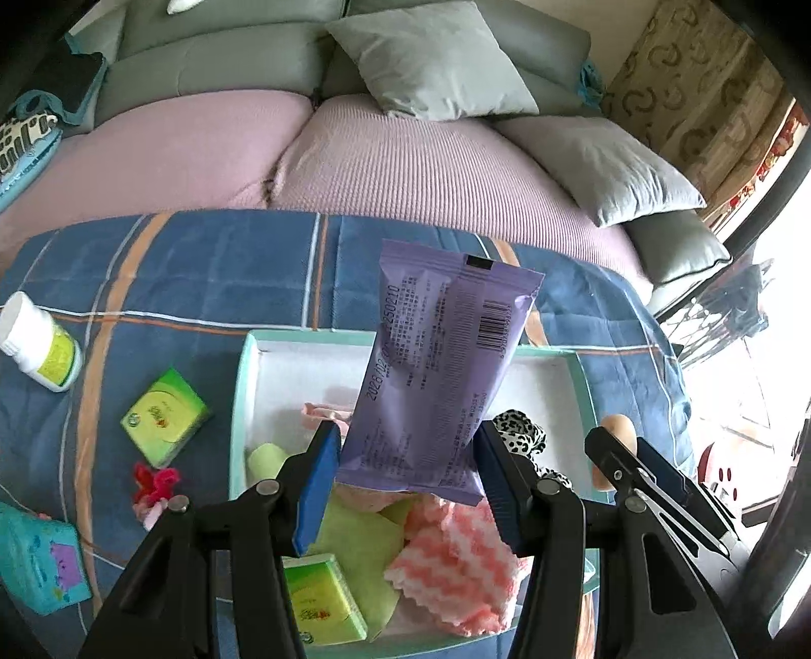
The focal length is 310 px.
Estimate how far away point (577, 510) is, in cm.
6.3
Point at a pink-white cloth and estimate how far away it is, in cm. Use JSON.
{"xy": [454, 566], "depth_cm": 15.1}
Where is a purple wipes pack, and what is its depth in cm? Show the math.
Pixel: (454, 312)
Edge pixels: (369, 361), (498, 387)
Size in the image = √((498 − 369)² + (387 − 361)²) = 132 px
True size ≈ 4.8 cm
Distance = focal length × true size ÷ size in the image = 310 × 4.8 ÷ 132 = 11.3 cm
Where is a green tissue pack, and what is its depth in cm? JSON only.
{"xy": [170, 412], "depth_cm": 16.9}
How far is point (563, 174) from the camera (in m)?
0.484
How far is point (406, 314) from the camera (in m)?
0.112
